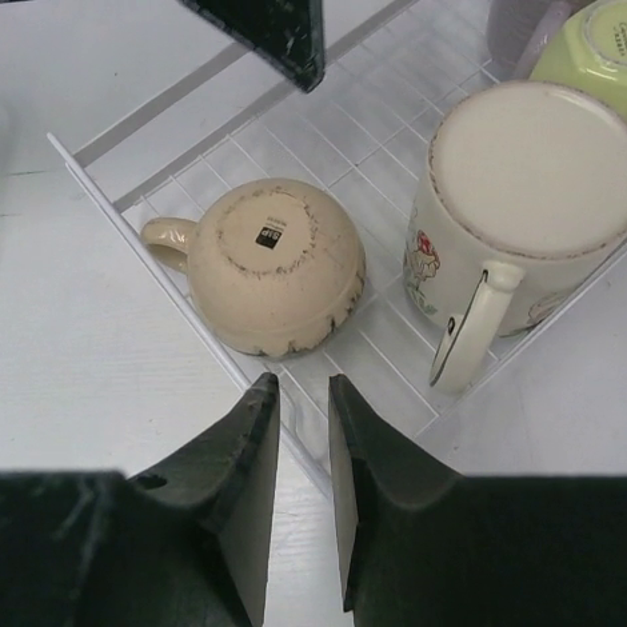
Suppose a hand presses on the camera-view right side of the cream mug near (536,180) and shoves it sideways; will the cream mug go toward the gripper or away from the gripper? toward the gripper
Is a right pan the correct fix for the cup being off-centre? yes
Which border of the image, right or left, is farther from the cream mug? left
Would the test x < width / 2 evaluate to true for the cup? no
